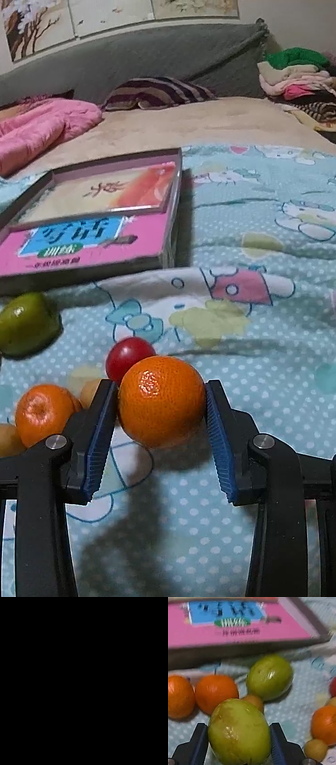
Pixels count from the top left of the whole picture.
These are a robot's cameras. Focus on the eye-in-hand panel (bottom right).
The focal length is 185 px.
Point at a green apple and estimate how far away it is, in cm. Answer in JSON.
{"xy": [240, 737], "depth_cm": 9.9}
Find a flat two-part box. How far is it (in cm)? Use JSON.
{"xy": [229, 647], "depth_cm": 18.3}
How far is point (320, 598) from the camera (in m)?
0.369
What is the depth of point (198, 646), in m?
0.169
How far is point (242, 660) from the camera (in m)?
0.198
